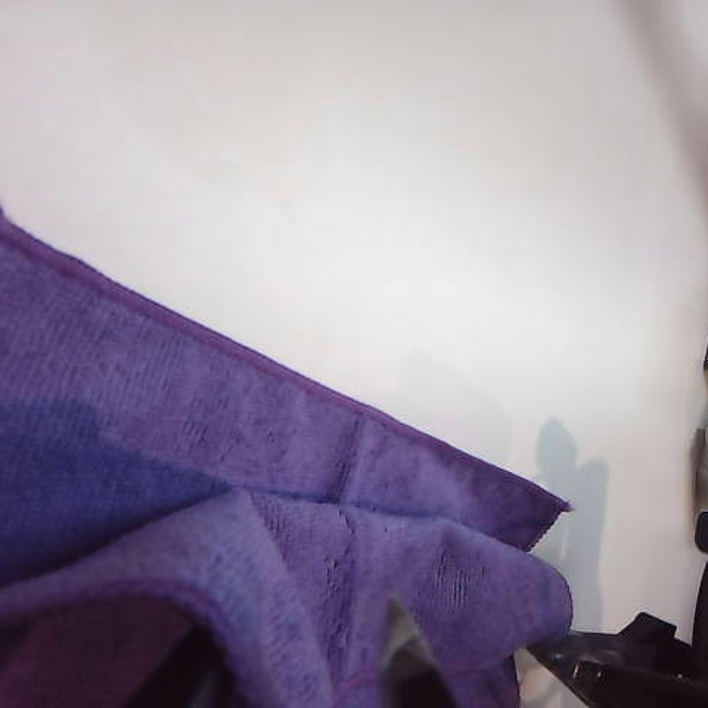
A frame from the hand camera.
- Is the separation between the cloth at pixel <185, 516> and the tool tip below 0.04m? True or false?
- false
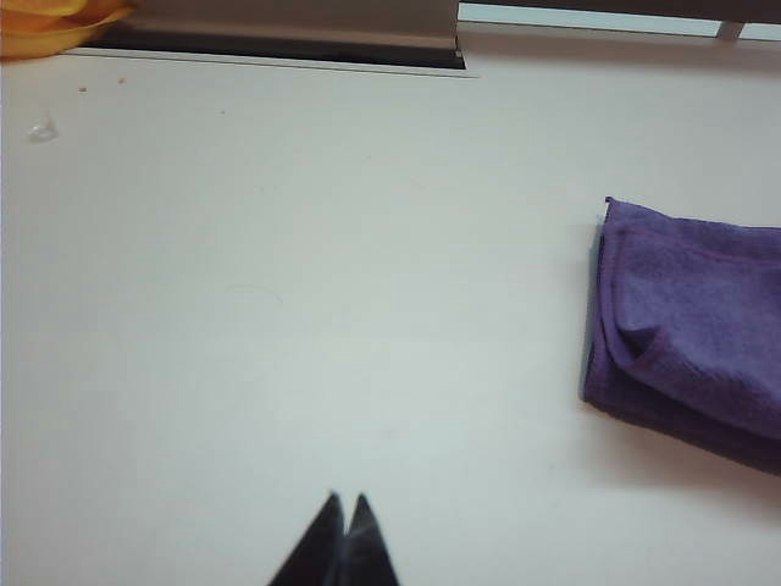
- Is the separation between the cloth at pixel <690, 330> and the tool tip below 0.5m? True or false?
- true
